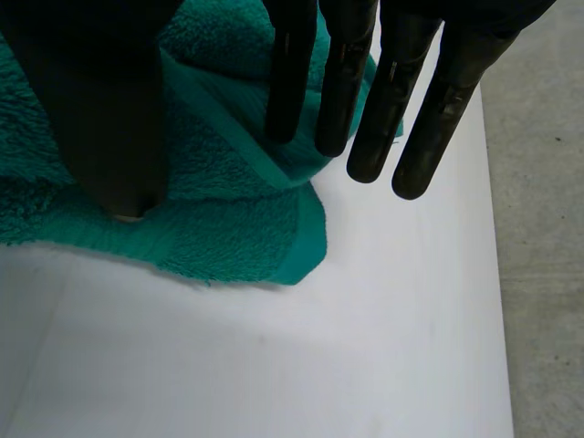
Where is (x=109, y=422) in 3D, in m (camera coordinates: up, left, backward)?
(-0.068, 0.059, -0.116)

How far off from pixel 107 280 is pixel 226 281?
0.160ft

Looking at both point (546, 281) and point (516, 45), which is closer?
point (546, 281)

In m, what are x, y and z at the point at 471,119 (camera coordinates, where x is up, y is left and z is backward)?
(0.153, -0.287, -0.562)

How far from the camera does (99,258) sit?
12.3 centimetres

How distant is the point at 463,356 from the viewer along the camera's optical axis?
1.163 feet

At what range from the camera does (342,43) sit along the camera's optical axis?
12.5cm

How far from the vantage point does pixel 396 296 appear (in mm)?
271

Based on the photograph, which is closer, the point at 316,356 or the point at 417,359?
the point at 316,356

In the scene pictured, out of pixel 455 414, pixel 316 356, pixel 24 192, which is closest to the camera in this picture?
pixel 24 192

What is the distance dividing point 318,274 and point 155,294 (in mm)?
99

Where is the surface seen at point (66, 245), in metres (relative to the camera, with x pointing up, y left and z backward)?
(-0.009, 0.073, -0.117)

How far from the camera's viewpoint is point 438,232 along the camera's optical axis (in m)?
0.36

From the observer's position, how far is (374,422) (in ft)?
0.73

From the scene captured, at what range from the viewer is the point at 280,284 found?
184 mm

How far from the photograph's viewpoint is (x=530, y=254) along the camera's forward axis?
1.680ft

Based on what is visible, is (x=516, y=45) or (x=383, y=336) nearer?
(x=383, y=336)

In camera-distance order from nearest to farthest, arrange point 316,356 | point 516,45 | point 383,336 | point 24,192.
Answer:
point 24,192 → point 316,356 → point 383,336 → point 516,45

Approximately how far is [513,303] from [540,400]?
12.2cm

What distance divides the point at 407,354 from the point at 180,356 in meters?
0.19

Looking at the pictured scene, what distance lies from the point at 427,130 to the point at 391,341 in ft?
0.59

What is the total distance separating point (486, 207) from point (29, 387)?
576 millimetres

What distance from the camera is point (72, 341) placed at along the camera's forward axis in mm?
113
